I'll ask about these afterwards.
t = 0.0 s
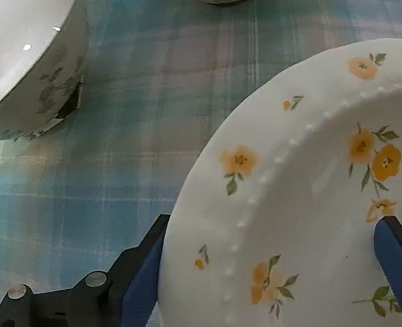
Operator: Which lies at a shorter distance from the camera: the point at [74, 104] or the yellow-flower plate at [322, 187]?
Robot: the yellow-flower plate at [322, 187]
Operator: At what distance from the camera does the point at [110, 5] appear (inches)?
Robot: approximately 8.9 inches
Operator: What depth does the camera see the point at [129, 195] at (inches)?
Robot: approximately 6.5 inches
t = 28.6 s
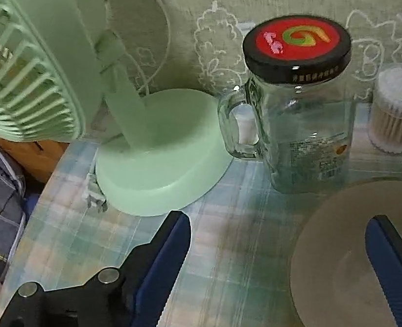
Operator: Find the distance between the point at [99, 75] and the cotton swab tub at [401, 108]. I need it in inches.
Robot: approximately 9.0 inches
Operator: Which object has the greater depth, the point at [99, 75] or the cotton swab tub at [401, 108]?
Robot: the cotton swab tub at [401, 108]
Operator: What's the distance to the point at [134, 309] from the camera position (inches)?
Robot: approximately 3.0 inches
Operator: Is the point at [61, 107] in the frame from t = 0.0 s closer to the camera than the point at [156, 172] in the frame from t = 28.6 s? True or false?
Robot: true
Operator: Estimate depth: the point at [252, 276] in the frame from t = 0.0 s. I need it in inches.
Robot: approximately 4.0 inches
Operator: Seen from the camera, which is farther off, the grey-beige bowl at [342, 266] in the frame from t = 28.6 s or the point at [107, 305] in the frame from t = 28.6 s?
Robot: the grey-beige bowl at [342, 266] in the frame from t = 28.6 s
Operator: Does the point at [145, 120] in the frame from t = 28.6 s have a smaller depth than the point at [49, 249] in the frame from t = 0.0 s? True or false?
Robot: false
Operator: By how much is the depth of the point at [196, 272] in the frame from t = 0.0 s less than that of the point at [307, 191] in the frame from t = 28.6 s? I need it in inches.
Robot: 6.2 inches
